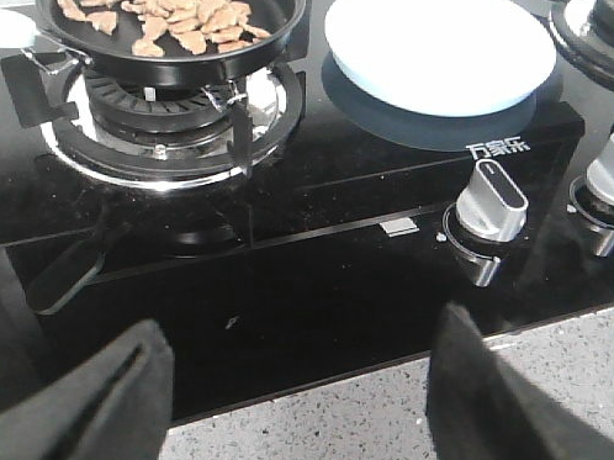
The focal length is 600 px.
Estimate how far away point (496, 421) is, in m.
0.09
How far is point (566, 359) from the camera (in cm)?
32.5
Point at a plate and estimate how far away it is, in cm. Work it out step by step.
Position in the image: (438, 47)
Edge pixels: (331, 47), (554, 47)
Size in pixels = 554 - 331 = 223 px
True size: about 17.9 cm
Distance from the camera = focal length * true size / size in pixels = 600 * 17.9 / 223 = 48.2 cm
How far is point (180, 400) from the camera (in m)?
0.29
